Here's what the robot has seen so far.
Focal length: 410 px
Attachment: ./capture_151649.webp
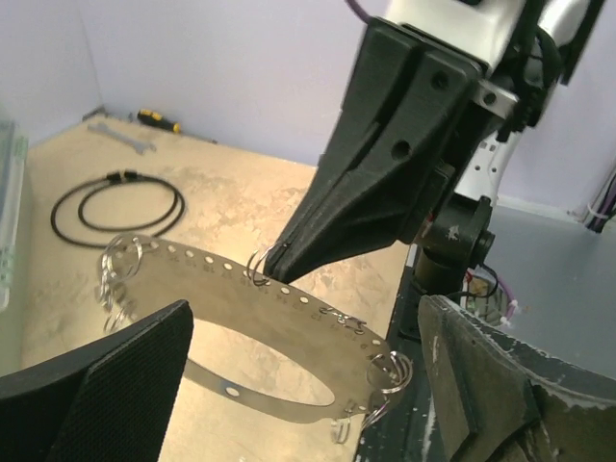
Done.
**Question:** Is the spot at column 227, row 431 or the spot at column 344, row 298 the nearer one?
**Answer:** spot at column 227, row 431

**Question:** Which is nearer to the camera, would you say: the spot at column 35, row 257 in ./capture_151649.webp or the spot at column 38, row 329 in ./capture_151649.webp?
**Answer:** spot at column 38, row 329 in ./capture_151649.webp

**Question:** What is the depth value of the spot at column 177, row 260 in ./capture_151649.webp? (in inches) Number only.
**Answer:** 7.1

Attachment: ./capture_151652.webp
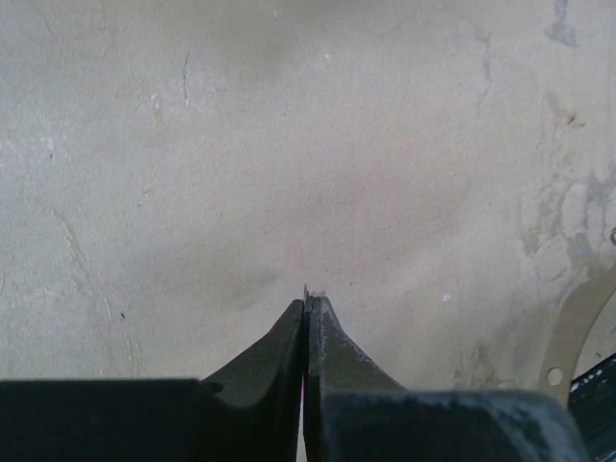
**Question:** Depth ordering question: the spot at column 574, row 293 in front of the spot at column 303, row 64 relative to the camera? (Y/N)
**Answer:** N

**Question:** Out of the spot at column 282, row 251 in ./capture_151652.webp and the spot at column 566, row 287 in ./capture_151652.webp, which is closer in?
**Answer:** spot at column 282, row 251 in ./capture_151652.webp

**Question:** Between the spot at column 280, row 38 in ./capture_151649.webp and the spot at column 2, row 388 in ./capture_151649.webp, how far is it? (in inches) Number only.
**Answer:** 29.2

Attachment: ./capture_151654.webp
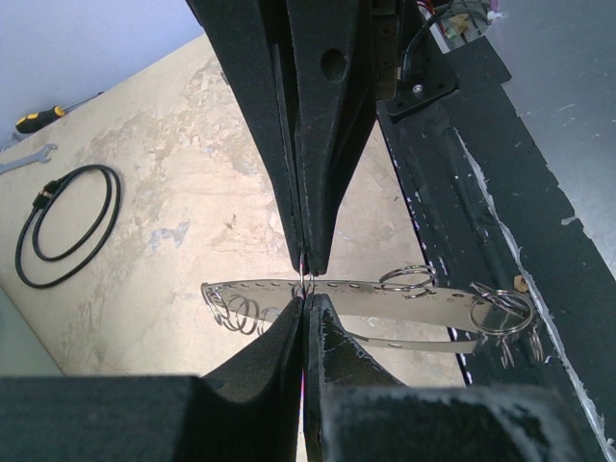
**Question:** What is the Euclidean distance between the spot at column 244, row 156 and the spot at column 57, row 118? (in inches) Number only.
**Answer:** 19.7

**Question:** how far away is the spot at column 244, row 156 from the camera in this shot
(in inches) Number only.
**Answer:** 18.9

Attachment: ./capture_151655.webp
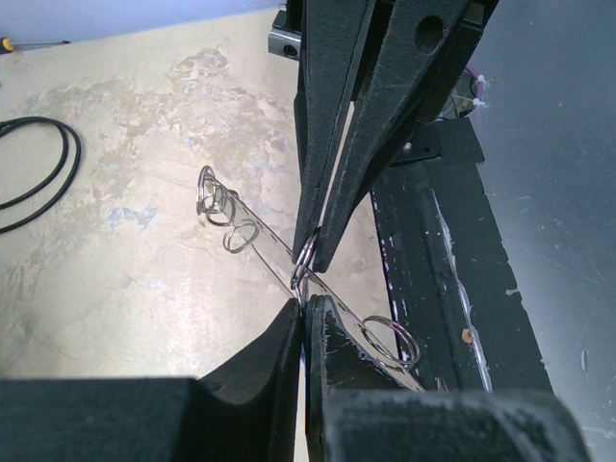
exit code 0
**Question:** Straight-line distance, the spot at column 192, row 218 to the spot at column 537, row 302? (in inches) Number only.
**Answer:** 13.7

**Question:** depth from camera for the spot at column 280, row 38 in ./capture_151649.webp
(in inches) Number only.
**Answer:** 28.4

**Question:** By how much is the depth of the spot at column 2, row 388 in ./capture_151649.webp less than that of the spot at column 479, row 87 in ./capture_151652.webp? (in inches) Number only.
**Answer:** 8.3

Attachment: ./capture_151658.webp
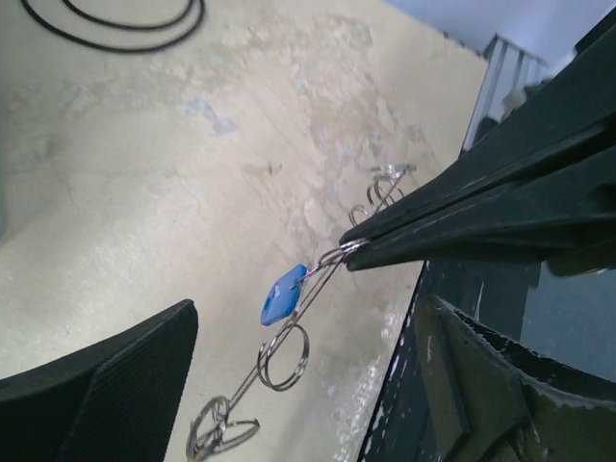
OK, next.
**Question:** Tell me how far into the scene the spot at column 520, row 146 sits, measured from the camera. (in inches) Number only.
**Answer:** 4.4

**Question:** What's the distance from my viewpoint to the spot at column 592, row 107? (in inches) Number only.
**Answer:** 3.9

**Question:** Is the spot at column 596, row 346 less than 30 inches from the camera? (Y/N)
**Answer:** Y

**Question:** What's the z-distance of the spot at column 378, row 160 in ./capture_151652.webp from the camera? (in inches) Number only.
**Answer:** 10.1

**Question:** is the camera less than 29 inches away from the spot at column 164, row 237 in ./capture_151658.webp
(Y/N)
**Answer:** Y

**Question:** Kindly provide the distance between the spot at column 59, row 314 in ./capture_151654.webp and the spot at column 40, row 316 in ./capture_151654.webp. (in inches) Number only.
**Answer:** 1.3

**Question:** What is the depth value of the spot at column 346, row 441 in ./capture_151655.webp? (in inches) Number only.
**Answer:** 1.2

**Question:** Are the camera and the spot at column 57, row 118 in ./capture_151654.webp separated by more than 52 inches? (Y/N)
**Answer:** N

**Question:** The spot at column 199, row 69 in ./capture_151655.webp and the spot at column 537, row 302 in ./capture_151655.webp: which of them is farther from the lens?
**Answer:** spot at column 199, row 69 in ./capture_151655.webp

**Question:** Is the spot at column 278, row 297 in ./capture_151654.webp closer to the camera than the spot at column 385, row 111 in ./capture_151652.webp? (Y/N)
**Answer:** Y

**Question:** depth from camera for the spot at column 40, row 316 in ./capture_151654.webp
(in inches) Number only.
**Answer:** 20.5

